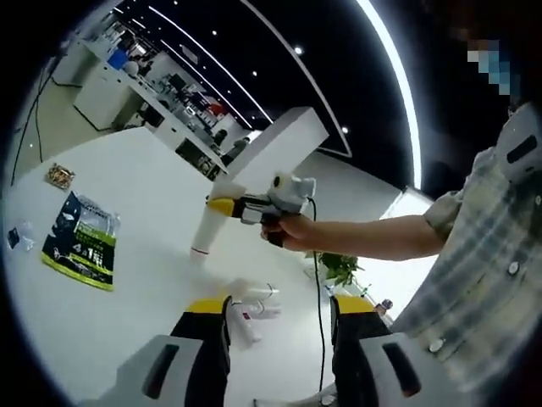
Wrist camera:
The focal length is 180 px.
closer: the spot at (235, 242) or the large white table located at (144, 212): The large white table located at (144, 212).
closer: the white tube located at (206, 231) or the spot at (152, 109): The white tube located at (206, 231).
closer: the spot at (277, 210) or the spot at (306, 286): The spot at (277, 210).
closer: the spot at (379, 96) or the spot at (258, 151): The spot at (379, 96).
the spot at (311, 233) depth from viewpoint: 336 millimeters.
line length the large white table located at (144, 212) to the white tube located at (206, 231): 161 millimeters.
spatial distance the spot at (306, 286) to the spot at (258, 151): 2364 millimeters.
